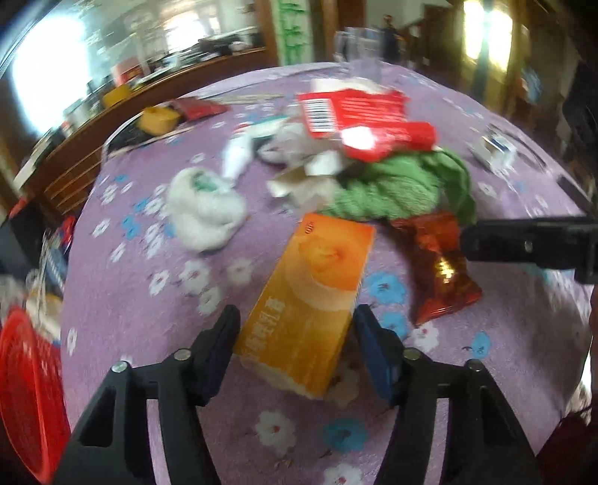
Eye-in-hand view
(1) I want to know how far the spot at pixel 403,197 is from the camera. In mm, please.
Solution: 137 mm
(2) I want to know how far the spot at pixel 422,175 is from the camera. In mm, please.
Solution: 132 mm
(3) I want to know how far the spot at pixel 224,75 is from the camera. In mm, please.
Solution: 577 mm
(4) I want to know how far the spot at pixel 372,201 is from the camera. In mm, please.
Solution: 148 mm
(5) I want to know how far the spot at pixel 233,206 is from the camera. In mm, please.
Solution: 154 mm
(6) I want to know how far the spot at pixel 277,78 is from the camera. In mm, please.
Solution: 492 mm
